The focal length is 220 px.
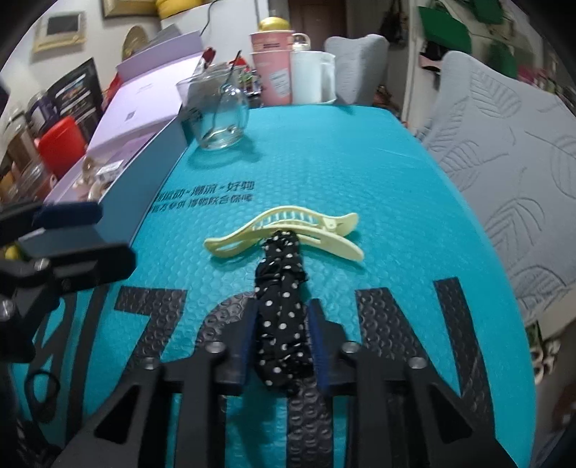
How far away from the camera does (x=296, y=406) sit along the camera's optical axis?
0.310 feet

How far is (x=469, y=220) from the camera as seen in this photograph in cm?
15.6

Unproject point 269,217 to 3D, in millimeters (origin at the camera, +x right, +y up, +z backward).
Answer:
(-10, 20, -160)

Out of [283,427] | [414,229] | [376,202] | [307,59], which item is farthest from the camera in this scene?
[307,59]

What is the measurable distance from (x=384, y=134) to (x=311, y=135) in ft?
0.350

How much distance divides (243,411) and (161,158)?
269 millimetres

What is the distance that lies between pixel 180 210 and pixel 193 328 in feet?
0.405

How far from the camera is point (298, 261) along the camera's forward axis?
132 millimetres

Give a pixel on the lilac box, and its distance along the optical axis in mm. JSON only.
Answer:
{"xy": [151, 169], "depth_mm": 209}

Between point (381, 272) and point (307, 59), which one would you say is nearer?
point (381, 272)

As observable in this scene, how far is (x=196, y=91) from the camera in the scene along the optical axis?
0.207 metres

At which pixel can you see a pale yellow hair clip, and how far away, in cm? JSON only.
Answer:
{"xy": [319, 237], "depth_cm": 14.7}

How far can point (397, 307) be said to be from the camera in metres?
0.124

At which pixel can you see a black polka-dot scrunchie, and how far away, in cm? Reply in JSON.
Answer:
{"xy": [283, 266], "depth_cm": 12.8}

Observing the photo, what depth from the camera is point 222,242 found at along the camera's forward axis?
14.7cm

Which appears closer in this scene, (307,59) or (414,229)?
(414,229)

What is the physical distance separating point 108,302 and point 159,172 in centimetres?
16.0

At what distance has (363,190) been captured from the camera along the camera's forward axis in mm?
195

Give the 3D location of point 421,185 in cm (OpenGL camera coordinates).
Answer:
(14.5, 6.3, -19.3)

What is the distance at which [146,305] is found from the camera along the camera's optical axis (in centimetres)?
13.7
